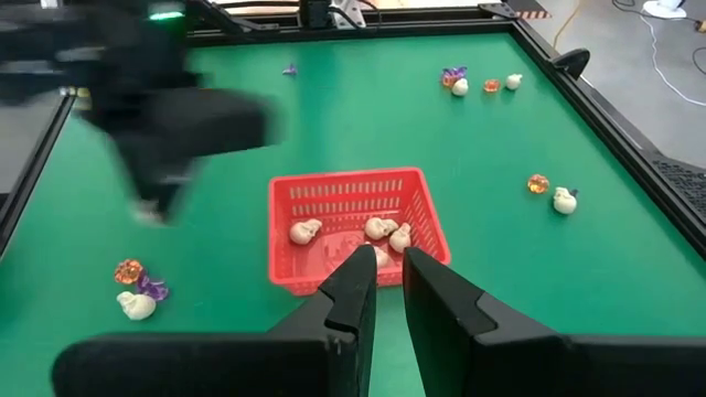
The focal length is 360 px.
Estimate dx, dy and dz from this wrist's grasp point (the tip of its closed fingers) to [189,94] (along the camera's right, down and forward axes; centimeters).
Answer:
(-10.6, -7.9, 9.3)

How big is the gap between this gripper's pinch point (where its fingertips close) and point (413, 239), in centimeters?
26.8

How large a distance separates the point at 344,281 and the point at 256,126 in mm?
134

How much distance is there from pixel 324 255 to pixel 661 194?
41.5 centimetres

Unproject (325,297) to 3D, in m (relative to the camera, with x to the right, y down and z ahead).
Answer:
(-0.006, 0.019, 0.071)

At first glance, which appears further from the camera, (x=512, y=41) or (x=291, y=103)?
(x=512, y=41)

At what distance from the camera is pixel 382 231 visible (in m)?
0.363

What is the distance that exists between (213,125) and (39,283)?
0.280 meters

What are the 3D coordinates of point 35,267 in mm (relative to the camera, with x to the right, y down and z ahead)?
(-305, 64, 334)

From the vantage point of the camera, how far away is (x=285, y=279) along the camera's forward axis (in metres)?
0.288

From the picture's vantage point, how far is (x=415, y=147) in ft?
1.546

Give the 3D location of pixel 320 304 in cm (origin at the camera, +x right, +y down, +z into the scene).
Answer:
(-0.7, 2.0, 6.8)

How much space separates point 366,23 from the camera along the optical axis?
2.111 feet

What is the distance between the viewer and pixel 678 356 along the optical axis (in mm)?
34

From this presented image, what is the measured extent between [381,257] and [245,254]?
136 mm

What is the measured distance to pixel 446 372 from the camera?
67 millimetres

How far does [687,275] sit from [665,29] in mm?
3291

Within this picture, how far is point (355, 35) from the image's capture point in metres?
0.634

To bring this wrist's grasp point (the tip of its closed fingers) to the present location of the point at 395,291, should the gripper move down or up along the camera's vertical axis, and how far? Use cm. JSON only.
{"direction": "down", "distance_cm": 6.9}

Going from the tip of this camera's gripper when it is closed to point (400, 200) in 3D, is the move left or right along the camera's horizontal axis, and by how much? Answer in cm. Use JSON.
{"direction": "right", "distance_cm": 3.6}

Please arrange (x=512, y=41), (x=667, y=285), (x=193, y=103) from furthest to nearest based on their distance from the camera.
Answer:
1. (x=512, y=41)
2. (x=667, y=285)
3. (x=193, y=103)

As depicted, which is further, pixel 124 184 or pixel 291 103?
pixel 291 103

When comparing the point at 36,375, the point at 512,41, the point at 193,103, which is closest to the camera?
the point at 193,103

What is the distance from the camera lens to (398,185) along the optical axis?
1.229 ft

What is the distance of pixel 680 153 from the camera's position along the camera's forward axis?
176.6 cm

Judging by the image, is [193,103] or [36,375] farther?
[36,375]

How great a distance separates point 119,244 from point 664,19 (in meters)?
3.850
